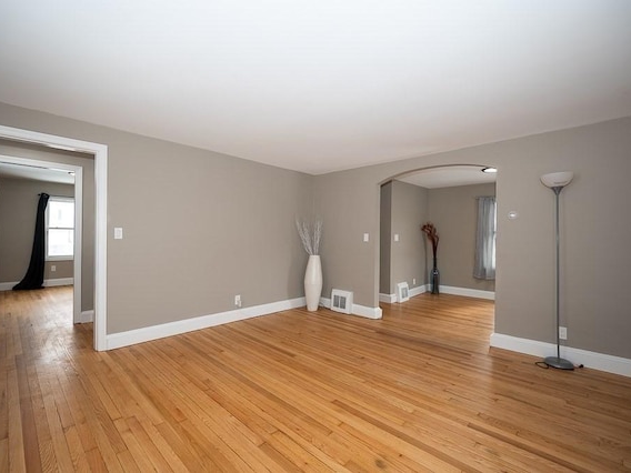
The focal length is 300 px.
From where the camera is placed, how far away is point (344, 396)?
7.73ft

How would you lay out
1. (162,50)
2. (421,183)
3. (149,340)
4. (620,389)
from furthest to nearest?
(421,183), (149,340), (620,389), (162,50)

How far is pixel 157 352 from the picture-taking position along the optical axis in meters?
3.13

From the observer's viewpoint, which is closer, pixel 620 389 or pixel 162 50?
pixel 162 50

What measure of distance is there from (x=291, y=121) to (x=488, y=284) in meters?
5.57

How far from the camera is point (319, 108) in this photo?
267cm

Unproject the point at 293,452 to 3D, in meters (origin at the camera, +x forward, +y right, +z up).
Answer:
(1.73, -0.13, -1.25)

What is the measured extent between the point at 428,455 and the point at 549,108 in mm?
2908

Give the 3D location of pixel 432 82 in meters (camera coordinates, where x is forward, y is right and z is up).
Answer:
(2.24, 0.86, 1.13)

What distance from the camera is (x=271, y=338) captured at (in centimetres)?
366

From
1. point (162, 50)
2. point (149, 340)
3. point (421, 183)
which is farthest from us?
point (421, 183)

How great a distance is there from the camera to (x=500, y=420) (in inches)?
82.9

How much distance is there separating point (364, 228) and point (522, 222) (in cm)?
207

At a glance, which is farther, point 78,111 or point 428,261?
point 428,261

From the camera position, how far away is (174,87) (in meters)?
2.29

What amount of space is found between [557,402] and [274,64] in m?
3.25

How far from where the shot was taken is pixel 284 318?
4541 millimetres

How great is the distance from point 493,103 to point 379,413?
264 centimetres

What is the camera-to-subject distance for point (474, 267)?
21.3 feet

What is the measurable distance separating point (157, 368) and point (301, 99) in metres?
2.75

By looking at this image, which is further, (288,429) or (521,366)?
(521,366)

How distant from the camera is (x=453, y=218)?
6849 mm

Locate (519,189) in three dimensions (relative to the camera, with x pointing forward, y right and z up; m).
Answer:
(3.47, 2.30, 0.53)
